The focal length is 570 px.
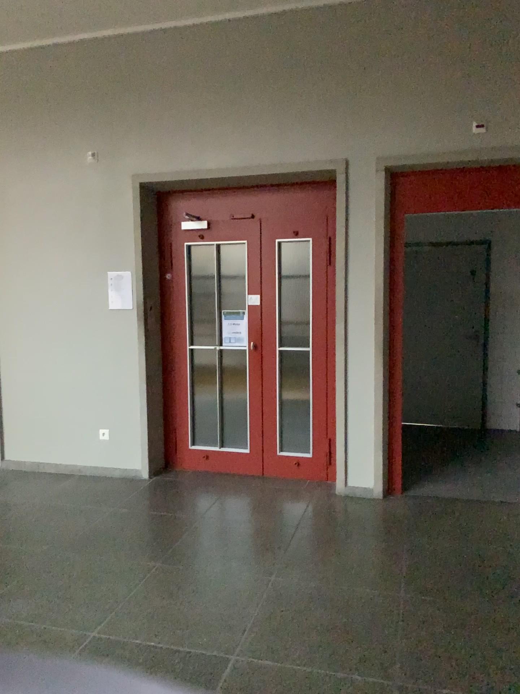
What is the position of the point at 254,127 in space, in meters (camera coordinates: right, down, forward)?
(-0.03, -1.59, 4.30)

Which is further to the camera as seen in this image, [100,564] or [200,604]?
[100,564]

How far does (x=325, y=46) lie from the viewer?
162 inches

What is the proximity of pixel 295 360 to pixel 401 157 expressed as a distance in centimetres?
174

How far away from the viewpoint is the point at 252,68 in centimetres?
426

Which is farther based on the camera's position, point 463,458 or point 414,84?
point 463,458

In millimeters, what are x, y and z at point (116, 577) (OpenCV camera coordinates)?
(-763, 1273, 3074)

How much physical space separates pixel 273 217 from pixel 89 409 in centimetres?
223

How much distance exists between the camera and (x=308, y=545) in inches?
136

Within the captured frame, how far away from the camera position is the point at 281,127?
424 centimetres

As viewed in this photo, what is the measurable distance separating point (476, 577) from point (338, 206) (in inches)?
101

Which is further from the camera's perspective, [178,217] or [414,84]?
[178,217]

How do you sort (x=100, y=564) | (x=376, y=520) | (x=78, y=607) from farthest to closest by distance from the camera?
(x=376, y=520), (x=100, y=564), (x=78, y=607)

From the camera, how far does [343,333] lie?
13.9 ft

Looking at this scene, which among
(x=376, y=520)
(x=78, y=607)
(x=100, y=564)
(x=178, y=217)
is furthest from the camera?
(x=178, y=217)

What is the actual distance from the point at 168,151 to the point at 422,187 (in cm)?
196

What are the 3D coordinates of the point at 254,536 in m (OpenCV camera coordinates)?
(-0.03, 1.23, 3.57)

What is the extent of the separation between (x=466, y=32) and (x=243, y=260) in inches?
87.6

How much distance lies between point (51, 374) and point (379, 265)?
288 centimetres

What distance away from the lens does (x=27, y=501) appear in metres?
4.19

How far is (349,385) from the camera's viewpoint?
4.25 meters

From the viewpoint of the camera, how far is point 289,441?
15.6 ft

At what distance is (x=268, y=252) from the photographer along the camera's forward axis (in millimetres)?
4598
